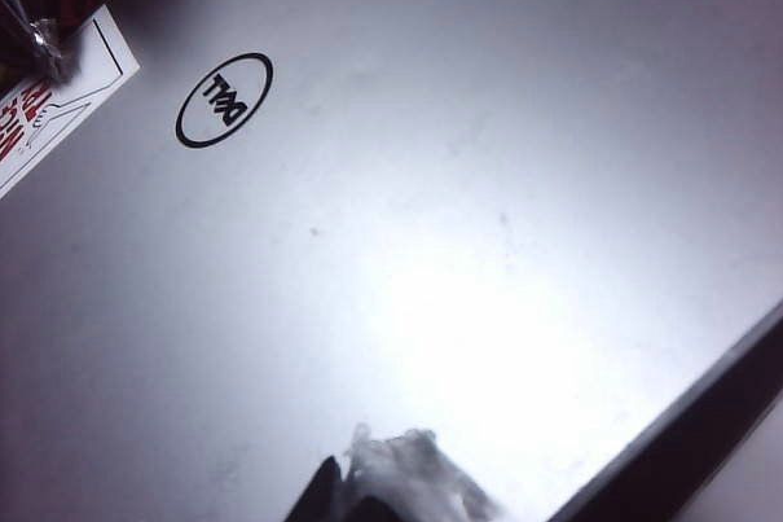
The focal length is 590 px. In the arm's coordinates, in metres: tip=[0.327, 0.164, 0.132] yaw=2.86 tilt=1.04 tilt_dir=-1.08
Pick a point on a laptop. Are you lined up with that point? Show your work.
Laptop: pixel (460, 180)
Spot straight below the gripper: (483, 434)
Error right in the picture ≈ -0.022 m
Error up in the picture ≈ 0.056 m
Picture right, in the arm's axes = (cos(yaw), sin(yaw)) = (cos(2.86), sin(2.86)) = (-0.961, 0.278)
Picture up, in the arm's axes = (-sin(yaw), cos(yaw)) = (-0.278, -0.961)
Move = error right × picture right + error up × picture up = -0.022 × (-0.961, 0.278) + 0.056 × (-0.278, -0.961) = (0.006, -0.060) m
Target = tip + move = (0.327, 0.164) + (0.006, -0.060) = (0.333, 0.104) m
Length of the move = √(0.006² + (-0.060)²) = 0.060 m
Lined up (within 0.02 m)? 0.060 ≥ 0.02, so no
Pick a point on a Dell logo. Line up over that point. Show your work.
Dell logo: pixel (232, 90)
Spot straight below the gripper: (483, 434)
Error right in the picture ≈ -0.123 m
Error up in the picture ≈ 0.102 m
Picture right, in the arm's axes = (cos(yaw), sin(yaw)) = (cos(2.86), sin(2.86)) = (-0.961, 0.278)
Picture up, in the arm's axes = (-sin(yaw), cos(yaw)) = (-0.278, -0.961)
Move = error right × picture right + error up × picture up = -0.123 × (-0.961, 0.278) + 0.102 × (-0.278, -0.961) = (0.090, -0.132) m
Target = tip + move = (0.327, 0.164) + (0.090, -0.132) = (0.417, 0.032) m
Length of the move = √(0.090² + (-0.132)²) = 0.160 m
Lined up already (within 0.02 m)? 0.160 ≥ 0.02, so no
